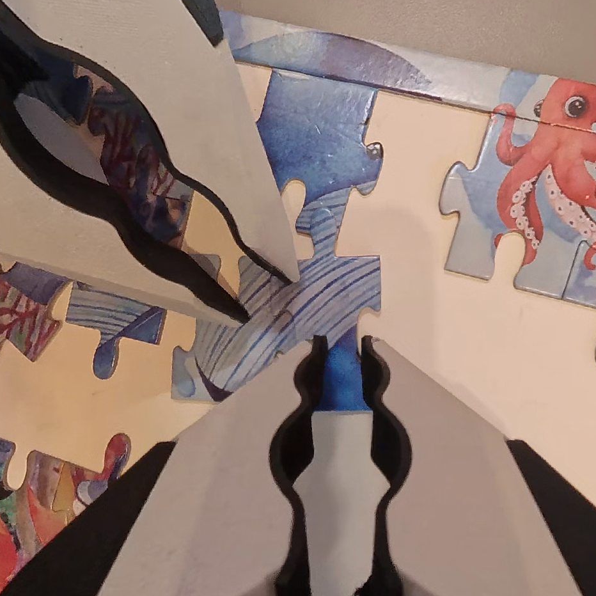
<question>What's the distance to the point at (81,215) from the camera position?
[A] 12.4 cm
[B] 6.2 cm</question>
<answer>A</answer>
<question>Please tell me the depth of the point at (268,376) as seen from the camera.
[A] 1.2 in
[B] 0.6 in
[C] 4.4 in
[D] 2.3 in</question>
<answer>C</answer>
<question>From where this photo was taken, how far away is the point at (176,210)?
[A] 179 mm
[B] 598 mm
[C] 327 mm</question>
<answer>A</answer>
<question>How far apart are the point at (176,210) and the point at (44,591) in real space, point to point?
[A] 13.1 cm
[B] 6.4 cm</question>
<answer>A</answer>
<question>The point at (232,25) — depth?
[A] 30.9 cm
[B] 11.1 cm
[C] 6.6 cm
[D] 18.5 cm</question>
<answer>D</answer>
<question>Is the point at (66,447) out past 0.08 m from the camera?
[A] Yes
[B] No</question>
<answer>A</answer>
